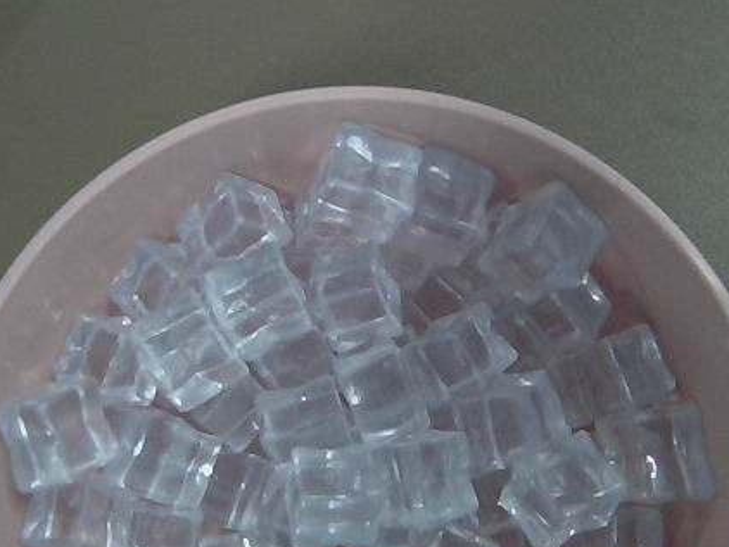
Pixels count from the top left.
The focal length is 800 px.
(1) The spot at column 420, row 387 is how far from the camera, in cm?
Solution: 22.7 centimeters
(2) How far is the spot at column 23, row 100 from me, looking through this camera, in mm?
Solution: 312 millimeters
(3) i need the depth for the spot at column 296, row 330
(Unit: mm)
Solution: 227 millimeters
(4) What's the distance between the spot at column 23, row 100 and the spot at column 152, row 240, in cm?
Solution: 12.8 centimeters
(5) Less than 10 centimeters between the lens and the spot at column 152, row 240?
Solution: No
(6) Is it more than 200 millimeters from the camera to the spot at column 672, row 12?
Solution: Yes
